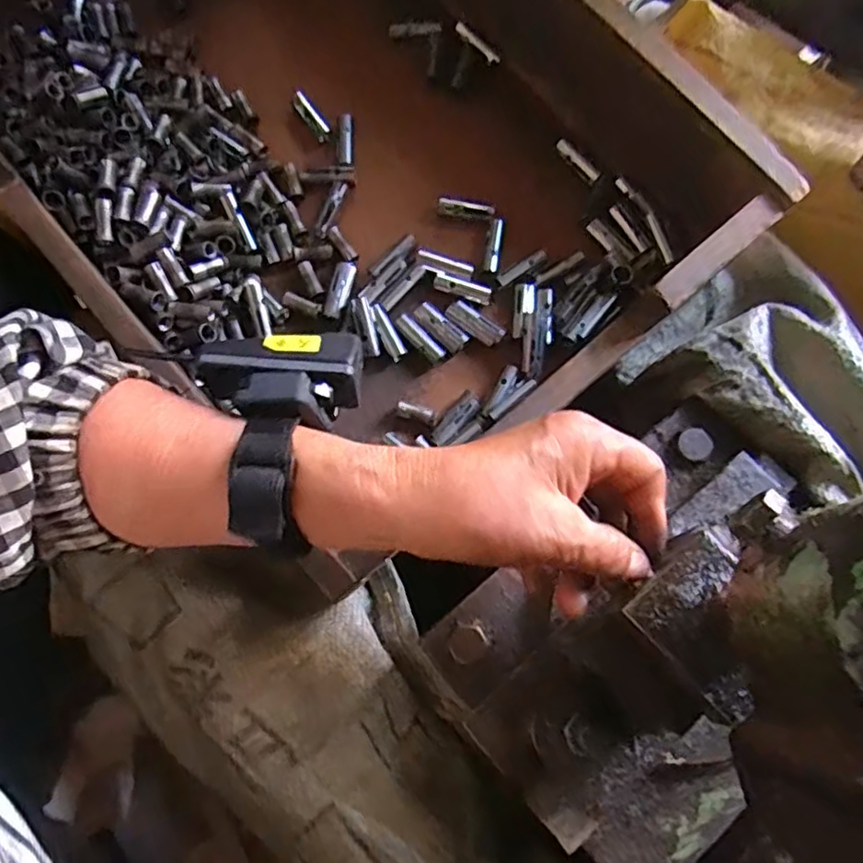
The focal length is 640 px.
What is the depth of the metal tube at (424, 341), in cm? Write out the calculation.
Edges: (397, 317), (442, 361)
Real size ≈ 4.0 cm
Size in the image = √((442 - 397)² + (361 - 317)²) = 63 px
Distance = focal length × real size / size in the image = 640 × 4.0 / 63 = 40.6 cm
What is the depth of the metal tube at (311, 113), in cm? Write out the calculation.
Edges: (293, 93), (329, 140)
Real size ≈ 4.0 cm
Size in the image = √((329 - 293)² + (140 - 93)²) = 59 px
Distance = focal length × real size / size in the image = 640 × 4.0 / 59 = 43.4 cm
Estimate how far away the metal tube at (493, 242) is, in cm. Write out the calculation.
Edges: (498, 217), (489, 274)
Real size ≈ 3.7 cm
Size in the image = √((498 - 489)² + (274 - 217)²) = 58 px
Distance = focal length × real size / size in the image = 640 × 3.7 / 58 = 40.8 cm
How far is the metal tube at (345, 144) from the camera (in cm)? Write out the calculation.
Edges: (345, 113), (345, 168)
Real size ≈ 3.7 cm
Size in the image = 168 - 113 = 55 px
Distance = focal length × real size / size in the image = 640 × 3.7 / 55 = 43.1 cm
